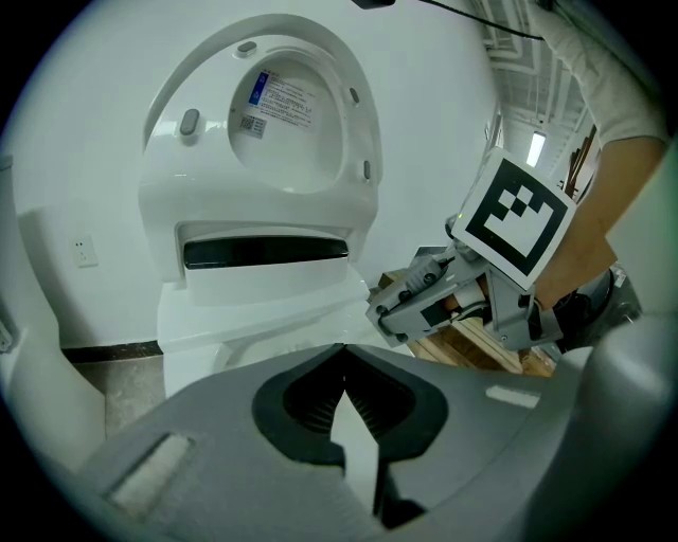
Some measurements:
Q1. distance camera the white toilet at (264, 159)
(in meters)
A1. 0.235 meters

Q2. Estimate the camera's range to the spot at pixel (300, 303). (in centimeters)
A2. 27.2 centimeters

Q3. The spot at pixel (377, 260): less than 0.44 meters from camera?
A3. Nope

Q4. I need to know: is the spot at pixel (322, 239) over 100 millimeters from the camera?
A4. Yep

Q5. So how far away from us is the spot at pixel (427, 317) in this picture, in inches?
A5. 4.9 inches

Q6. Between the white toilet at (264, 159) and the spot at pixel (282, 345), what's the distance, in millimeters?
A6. 384 millimeters

